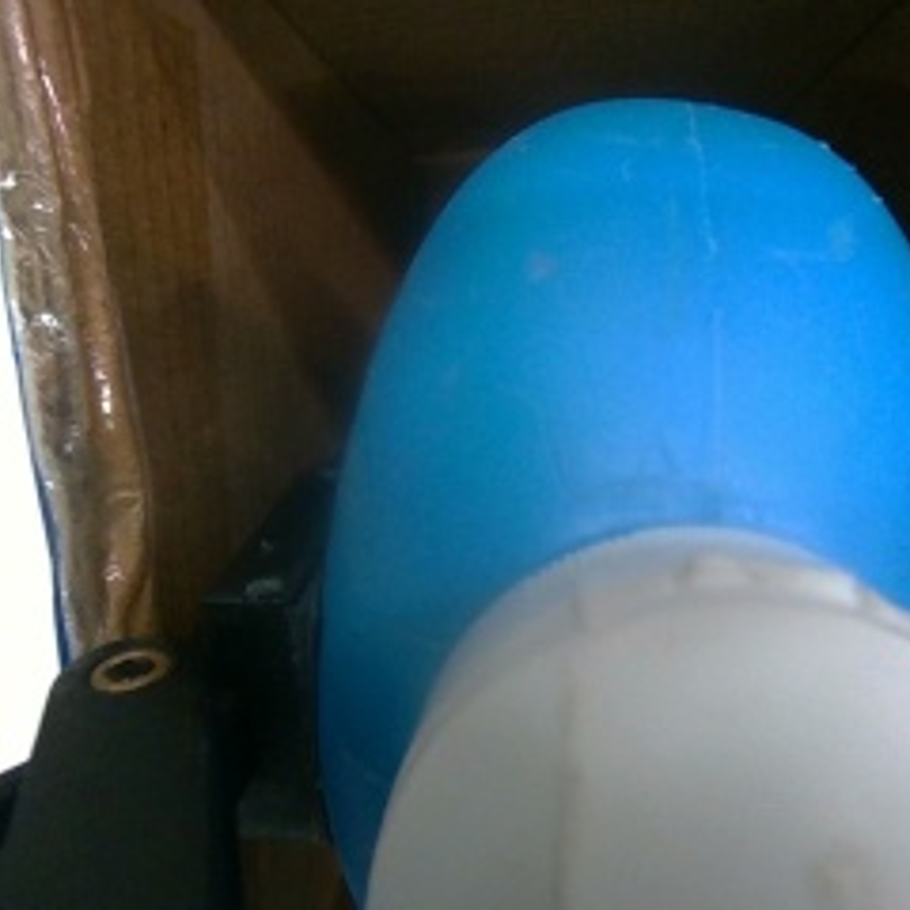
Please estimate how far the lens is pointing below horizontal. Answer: 77 degrees
